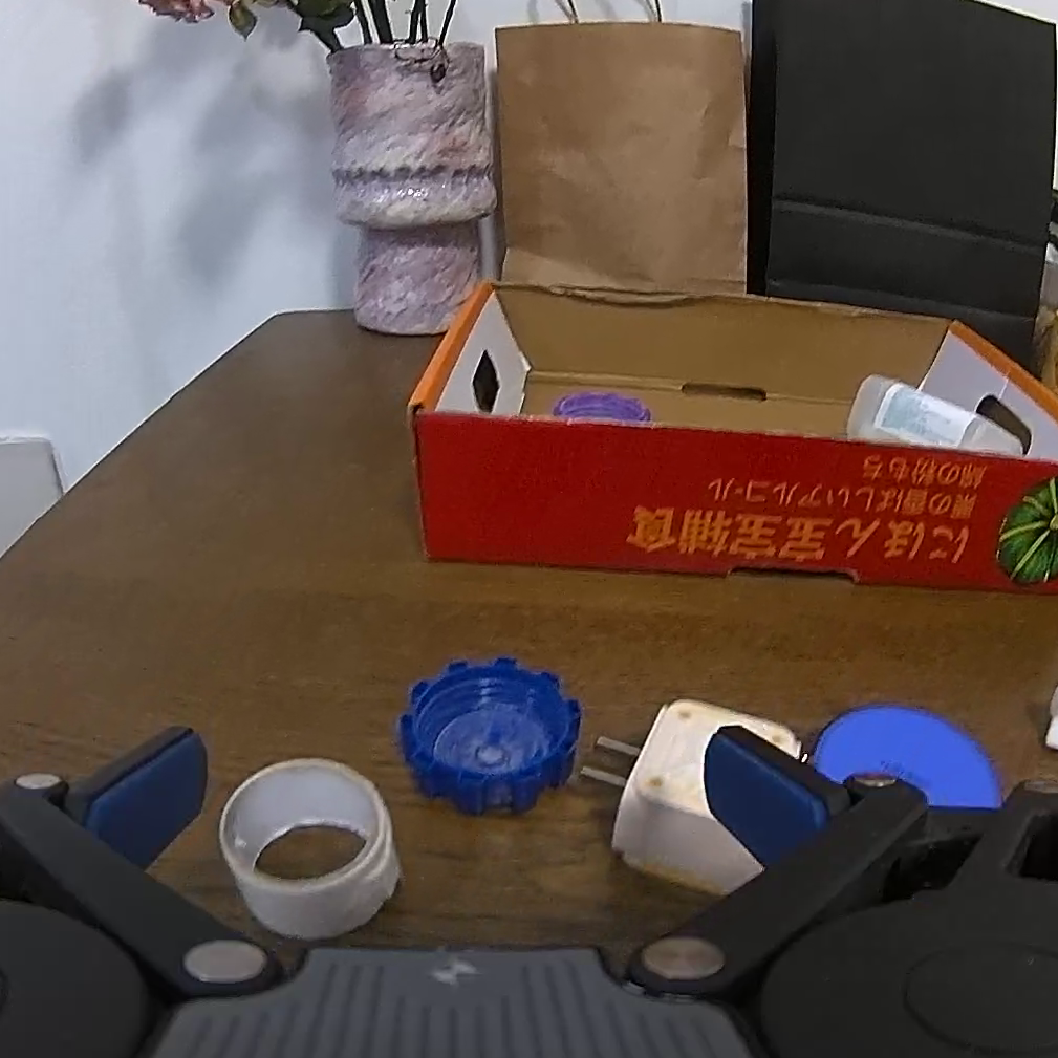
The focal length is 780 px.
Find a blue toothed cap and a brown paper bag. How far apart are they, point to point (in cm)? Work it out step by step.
Blue toothed cap: at (491, 743), depth ≈ 23.9 cm
Brown paper bag: at (620, 156), depth ≈ 57.3 cm
Difference across the image ≈ 39.4 cm
Depth difference = 57.3 - 23.9 = 33.4 cm
Total distance = √(difference across the image² + depth difference²) = √(39.4² + 33.4²) = 51.7 cm
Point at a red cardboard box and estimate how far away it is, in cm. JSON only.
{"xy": [767, 513], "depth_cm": 30.3}
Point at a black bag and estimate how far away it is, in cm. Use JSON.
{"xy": [903, 146], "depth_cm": 48.1}
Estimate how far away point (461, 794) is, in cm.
21.6
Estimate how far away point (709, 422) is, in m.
0.47
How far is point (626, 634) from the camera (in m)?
0.30
